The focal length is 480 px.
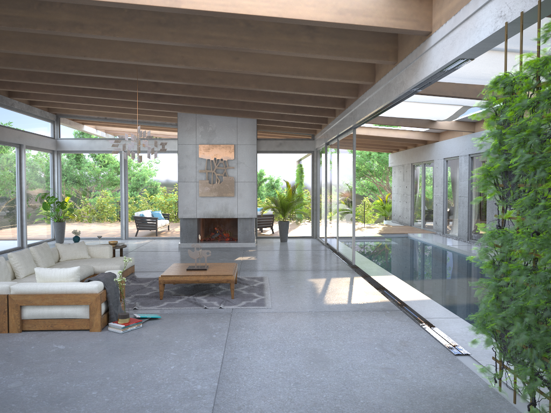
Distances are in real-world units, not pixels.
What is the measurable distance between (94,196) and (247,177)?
516 centimetres

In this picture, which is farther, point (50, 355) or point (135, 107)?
point (135, 107)

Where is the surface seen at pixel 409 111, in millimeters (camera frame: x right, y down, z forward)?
(3297, -2355, 11767)

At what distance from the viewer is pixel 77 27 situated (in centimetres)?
582

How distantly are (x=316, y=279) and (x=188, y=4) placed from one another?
496cm

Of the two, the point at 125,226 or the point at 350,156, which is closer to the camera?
the point at 350,156

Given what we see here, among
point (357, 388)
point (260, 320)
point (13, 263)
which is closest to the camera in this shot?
point (357, 388)

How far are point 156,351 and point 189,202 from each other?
807 cm

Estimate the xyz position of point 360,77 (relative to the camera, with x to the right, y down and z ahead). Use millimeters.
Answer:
(1271, -1932, 7155)

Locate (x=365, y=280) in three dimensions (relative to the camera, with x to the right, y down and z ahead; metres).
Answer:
(1.50, 1.25, 7.98)

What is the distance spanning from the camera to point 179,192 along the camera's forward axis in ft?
40.6

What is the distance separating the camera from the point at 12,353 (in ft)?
14.9

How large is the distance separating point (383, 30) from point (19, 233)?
10934mm

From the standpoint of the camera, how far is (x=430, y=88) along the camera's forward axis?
9.11m

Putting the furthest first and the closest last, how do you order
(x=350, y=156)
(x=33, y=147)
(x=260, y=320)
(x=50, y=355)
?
(x=33, y=147) → (x=350, y=156) → (x=260, y=320) → (x=50, y=355)

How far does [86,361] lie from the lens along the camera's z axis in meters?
4.31

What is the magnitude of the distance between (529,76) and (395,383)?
8.10 ft

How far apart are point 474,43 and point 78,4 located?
4.59 meters

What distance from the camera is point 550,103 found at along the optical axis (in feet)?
9.16

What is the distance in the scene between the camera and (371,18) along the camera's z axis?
4.79m

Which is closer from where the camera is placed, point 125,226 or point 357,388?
point 357,388

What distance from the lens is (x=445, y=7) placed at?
4.47 meters

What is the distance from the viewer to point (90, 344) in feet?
15.7
